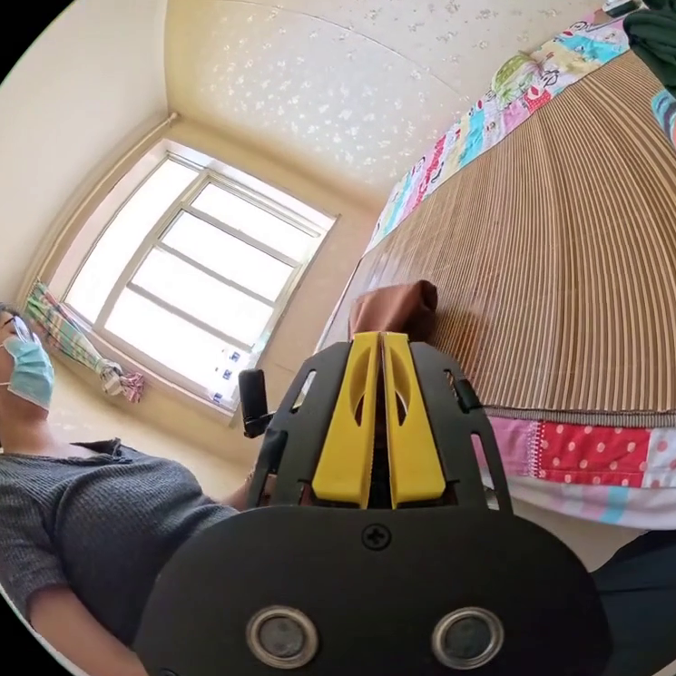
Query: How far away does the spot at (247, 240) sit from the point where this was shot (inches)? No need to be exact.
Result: 73 in.
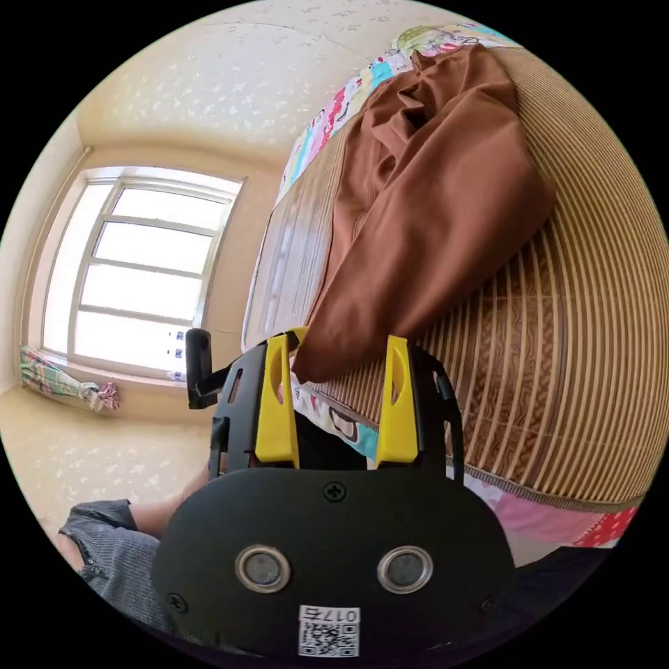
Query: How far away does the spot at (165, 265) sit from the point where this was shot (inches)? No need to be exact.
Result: 42 in.
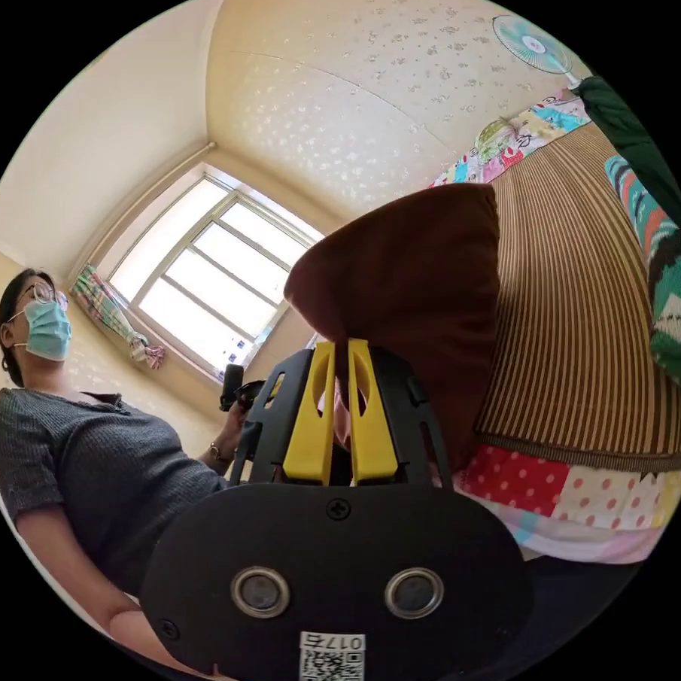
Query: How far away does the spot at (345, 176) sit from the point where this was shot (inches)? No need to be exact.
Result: 54 in.
